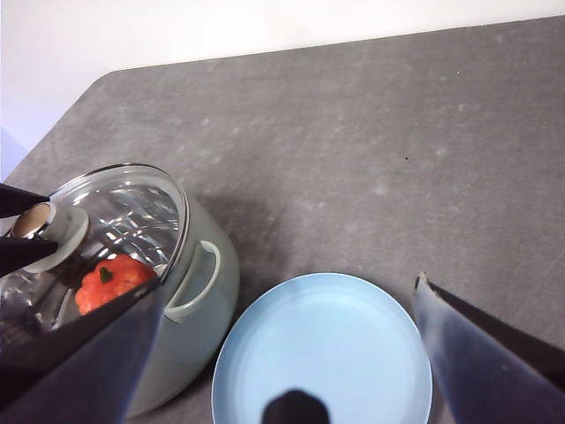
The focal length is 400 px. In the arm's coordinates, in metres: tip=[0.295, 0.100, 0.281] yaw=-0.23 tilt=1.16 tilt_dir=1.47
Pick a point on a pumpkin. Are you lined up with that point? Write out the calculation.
Pumpkin: at (109, 281)
Going straight down, the gripper lands: below the picture
Offset right in the picture ≈ -0.225 m
Offset up in the picture ≈ 0.144 m
Picture right, in the arm's axes = (cos(yaw), sin(yaw)) = (cos(-0.23), sin(-0.23)) = (0.974, -0.228)
Picture up, in the arm's axes = (-sin(yaw), cos(yaw)) = (0.228, 0.974)
Move = offset right × picture right + offset up × picture up = -0.225 × (0.974, -0.228) + 0.144 × (0.228, 0.974) = (-0.186, 0.192) m
Target = tip + move = (0.295, 0.100) + (-0.186, 0.192) = (0.109, 0.292) m
Length of the move = √((-0.186)² + 0.192²) = 0.267 m
Lined up (within 0.02 m)? 0.267 ≥ 0.02, so no
